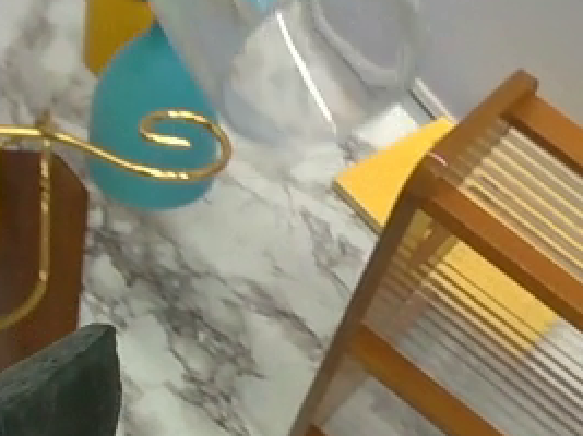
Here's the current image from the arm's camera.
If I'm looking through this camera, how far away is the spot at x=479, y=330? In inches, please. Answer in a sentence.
The distance from the camera to the spot at x=479, y=330 is 26.0 inches.

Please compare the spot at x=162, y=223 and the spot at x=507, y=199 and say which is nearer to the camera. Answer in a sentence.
In this photo, of the spot at x=162, y=223 and the spot at x=507, y=199, the one closer to the camera is the spot at x=507, y=199.

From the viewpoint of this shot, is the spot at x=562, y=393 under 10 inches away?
no

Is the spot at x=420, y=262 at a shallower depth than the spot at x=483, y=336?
yes

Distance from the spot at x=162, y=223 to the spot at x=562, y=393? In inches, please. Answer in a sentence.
The spot at x=562, y=393 and the spot at x=162, y=223 sit about 13.3 inches from each other.

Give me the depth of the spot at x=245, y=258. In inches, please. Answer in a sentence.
The depth of the spot at x=245, y=258 is 27.2 inches.

